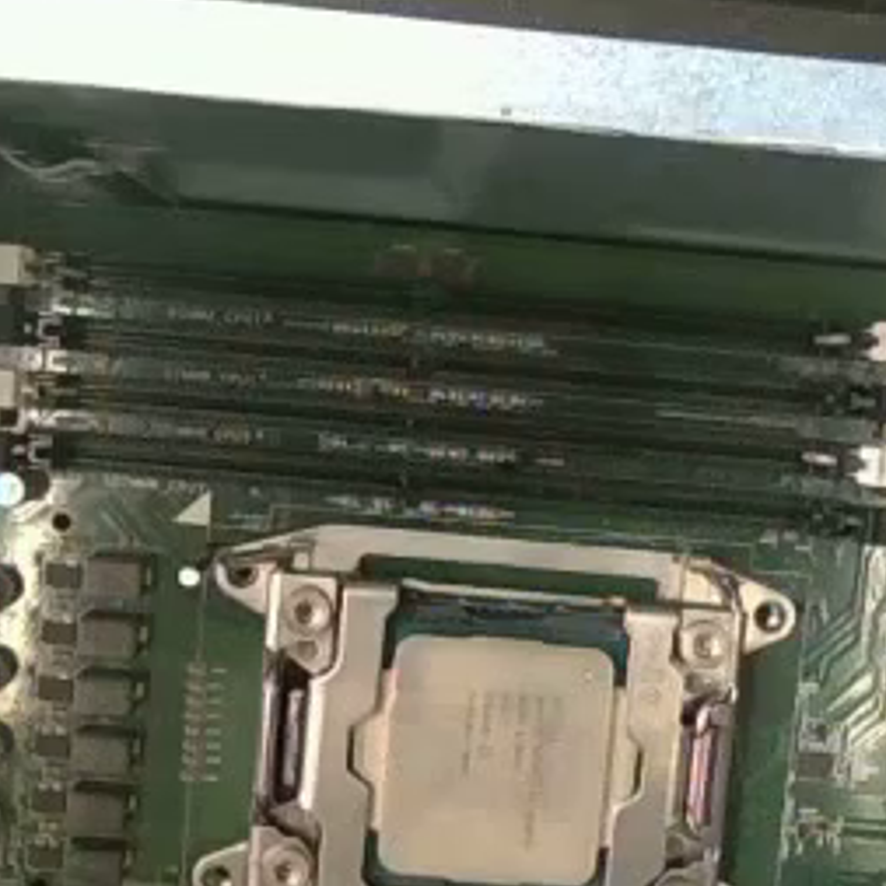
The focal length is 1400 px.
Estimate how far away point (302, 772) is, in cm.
24.4
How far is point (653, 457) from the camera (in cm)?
24.4
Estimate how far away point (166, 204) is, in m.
0.24
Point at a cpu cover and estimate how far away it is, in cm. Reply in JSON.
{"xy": [499, 590], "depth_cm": 24.4}
